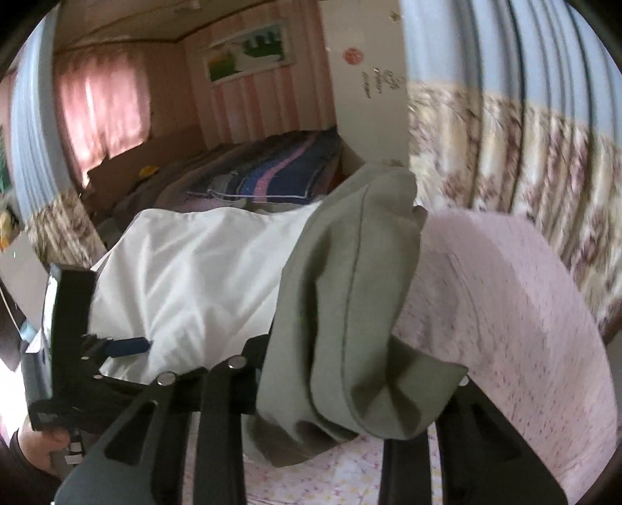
I'm wondering how far the spot at (288,151) is from the spot at (510,248). (Unit: inches) -> 74.9 inches
Tell me how far into the scene the spot at (370,404) sits, measured from the camera. (Unit: inches) -> 2.2 inches
distance camera the spot at (278,117)
(Unit: inches) -> 112.7 inches
Depth reading at the spot at (131,219)? (Unit: inches) -> 67.9 inches
Is it the spot at (436,103) or the spot at (510,248) that's farther from the camera? -> the spot at (436,103)
Depth to the spot at (170,231), please. (Unit: inches) -> 12.0 inches
